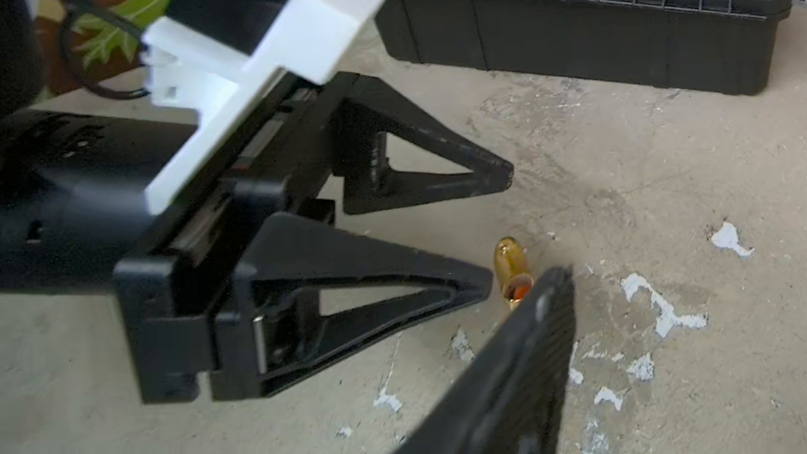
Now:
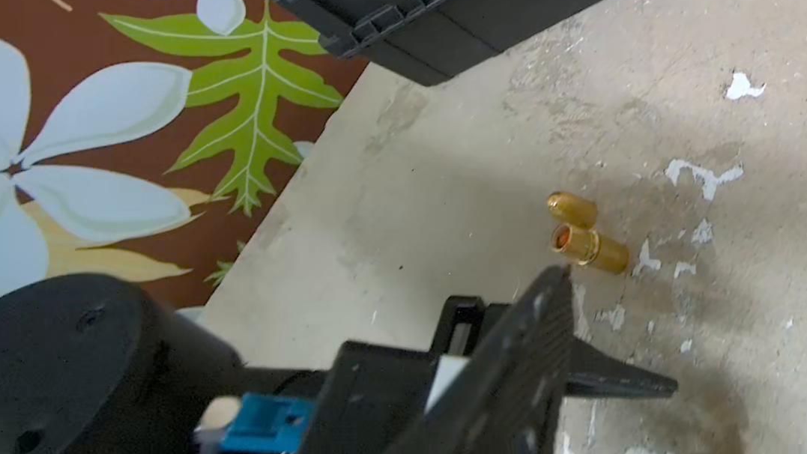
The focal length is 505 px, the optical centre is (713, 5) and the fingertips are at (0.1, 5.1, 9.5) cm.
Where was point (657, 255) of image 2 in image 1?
[582, 366]
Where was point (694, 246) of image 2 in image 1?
[628, 378]
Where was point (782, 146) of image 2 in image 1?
[754, 319]
